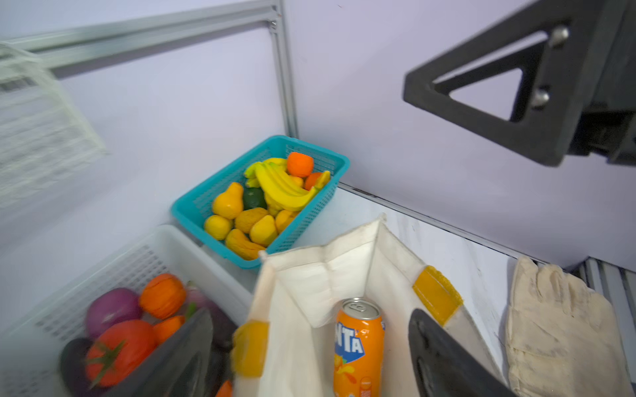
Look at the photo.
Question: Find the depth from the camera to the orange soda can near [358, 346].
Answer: Around 0.277 metres.

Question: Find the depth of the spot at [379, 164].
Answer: Around 0.605 metres.

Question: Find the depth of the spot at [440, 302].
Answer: Around 0.202 metres.

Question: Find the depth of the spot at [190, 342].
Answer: Around 0.079 metres.

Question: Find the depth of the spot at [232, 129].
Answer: Around 0.545 metres.

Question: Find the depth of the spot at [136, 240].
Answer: Around 0.416 metres.

